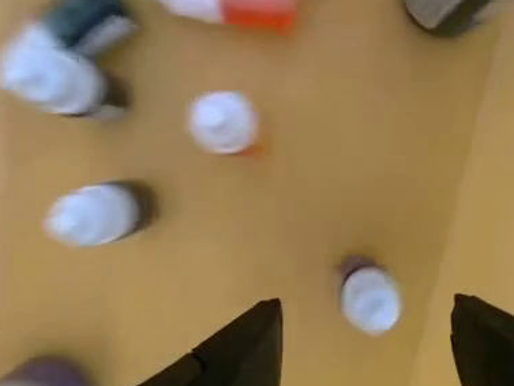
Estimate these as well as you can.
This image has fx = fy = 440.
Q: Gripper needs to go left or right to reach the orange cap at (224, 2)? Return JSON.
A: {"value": "left"}
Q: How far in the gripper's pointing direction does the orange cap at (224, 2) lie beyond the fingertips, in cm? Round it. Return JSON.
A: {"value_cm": 5}
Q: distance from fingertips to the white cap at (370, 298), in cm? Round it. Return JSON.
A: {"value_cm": 3}
